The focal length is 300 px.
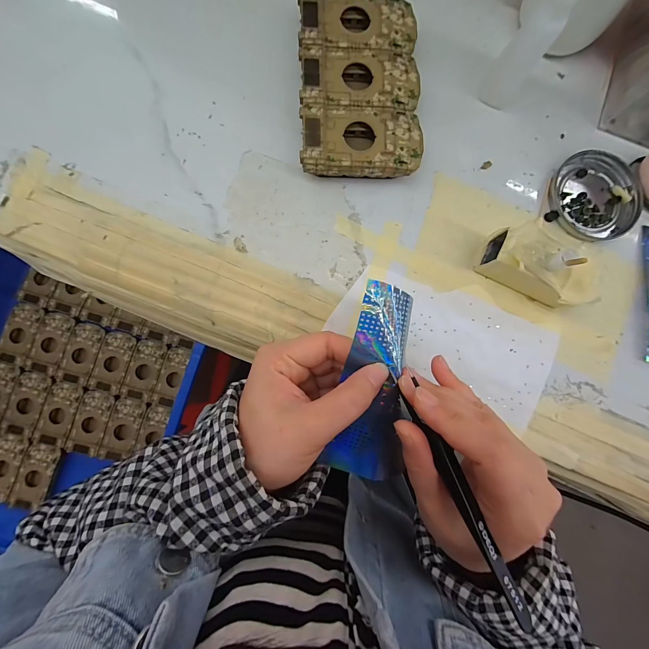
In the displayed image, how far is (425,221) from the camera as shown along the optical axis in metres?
0.262

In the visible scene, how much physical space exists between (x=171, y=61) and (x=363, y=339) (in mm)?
294

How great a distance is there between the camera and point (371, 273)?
0.826 ft

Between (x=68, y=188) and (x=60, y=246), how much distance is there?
49mm

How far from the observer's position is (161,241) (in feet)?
0.784

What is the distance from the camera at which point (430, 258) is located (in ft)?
0.841

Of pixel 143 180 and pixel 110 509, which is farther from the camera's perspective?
pixel 143 180

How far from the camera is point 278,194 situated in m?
0.253

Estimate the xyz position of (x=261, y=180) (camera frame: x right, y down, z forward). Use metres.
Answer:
(-0.053, -0.121, 0.253)

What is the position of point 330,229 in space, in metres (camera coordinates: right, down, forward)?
(0.005, -0.079, 0.253)

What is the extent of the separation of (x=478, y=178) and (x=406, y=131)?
0.257 ft

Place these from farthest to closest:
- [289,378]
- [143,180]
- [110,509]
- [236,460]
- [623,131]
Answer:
[623,131]
[143,180]
[110,509]
[289,378]
[236,460]

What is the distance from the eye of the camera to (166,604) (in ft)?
0.447

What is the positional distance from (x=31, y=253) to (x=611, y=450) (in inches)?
19.43

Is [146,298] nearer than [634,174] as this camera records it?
Yes

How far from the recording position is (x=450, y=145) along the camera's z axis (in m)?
0.267

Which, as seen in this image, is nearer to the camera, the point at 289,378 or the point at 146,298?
the point at 289,378

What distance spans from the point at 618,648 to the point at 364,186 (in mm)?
2217

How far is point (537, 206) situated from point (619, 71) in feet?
0.507

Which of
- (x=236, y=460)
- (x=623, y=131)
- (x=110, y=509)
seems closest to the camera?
(x=236, y=460)

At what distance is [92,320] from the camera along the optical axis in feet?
1.620

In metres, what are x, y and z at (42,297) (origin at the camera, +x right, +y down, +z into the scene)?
(-0.453, -0.043, 0.487)

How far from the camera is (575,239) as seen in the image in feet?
0.876
